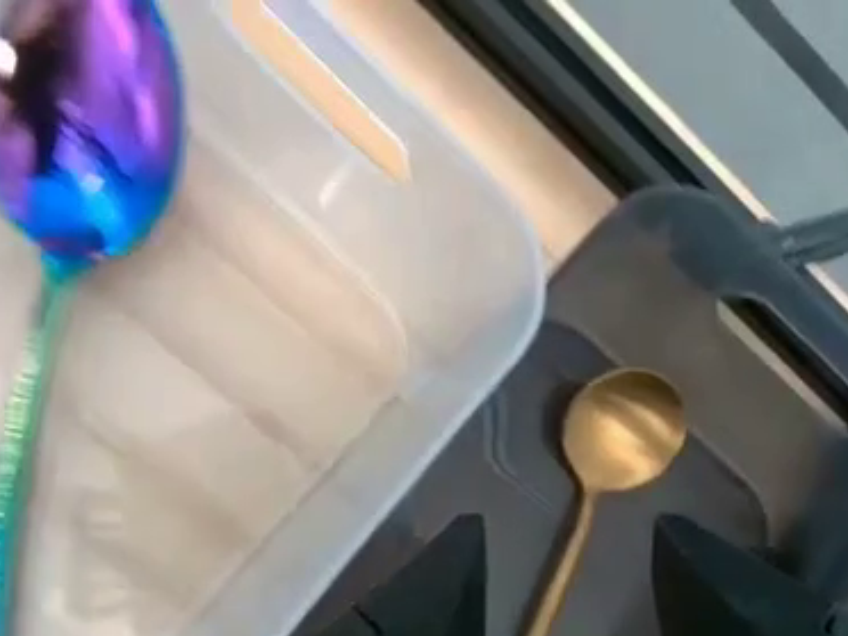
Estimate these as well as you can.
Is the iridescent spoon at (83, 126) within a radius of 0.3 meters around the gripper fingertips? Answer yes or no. Yes.
